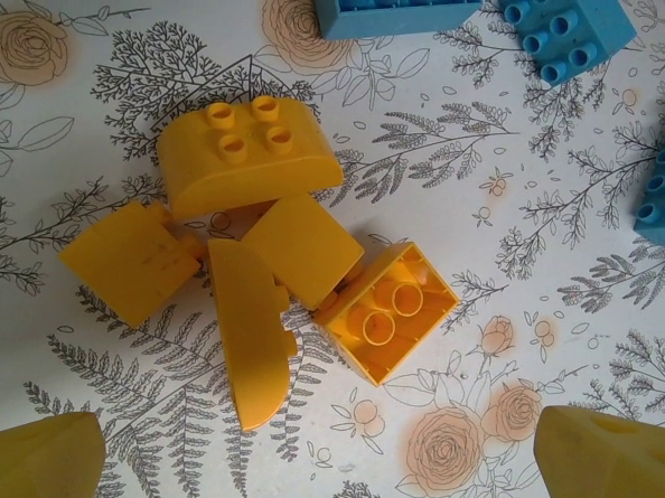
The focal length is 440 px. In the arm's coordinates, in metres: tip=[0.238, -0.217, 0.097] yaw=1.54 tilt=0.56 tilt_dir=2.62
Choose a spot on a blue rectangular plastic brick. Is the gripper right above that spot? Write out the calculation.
Blue rectangular plastic brick: at (345, 19)
Spot straight below the gripper: (273, 380)
Gap right in the picture ≈ 0.031 m
Gap up in the picture ≈ 0.131 m
Picture right, in the arm's axes = (cos(yaw), sin(yaw)) = (cos(1.54), sin(1.54)) = (0.031, 1.000)
Picture up, in the arm's axes = (-sin(yaw), cos(yaw)) = (-1.000, 0.031)
Move = gap right × picture right + gap up × picture up = 0.031 × (0.031, 1.000) + 0.131 × (-1.000, 0.031) = (-0.130, 0.035) m
Target = tip + move = (0.238, -0.217) + (-0.130, 0.035) = (0.108, -0.182) m
Distance to move = √((-0.130)² + 0.035²) = 0.135 m
Lined up (within 0.02 m)? 0.135 ≥ 0.02, so no
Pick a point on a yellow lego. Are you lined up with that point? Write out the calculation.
Yellow lego: at (228, 156)
Spot straight below the gripper: (273, 380)
Gap right in the picture ≈ -0.013 m
Gap up in the picture ≈ 0.073 m
Picture right, in the arm's axes = (cos(yaw), sin(yaw)) = (cos(1.54), sin(1.54)) = (0.031, 1.000)
Picture up, in the arm's axes = (-sin(yaw), cos(yaw)) = (-1.000, 0.031)
Move = gap right × picture right + gap up × picture up = -0.013 × (0.031, 1.000) + 0.073 × (-1.000, 0.031) = (-0.073, -0.011) m
Target = tip + move = (0.238, -0.217) + (-0.073, -0.011) = (0.165, -0.228) m
Distance to move = √((-0.073)² + (-0.011)²) = 0.074 m
Lined up (within 0.02 m)? 0.074 ≥ 0.02, so no
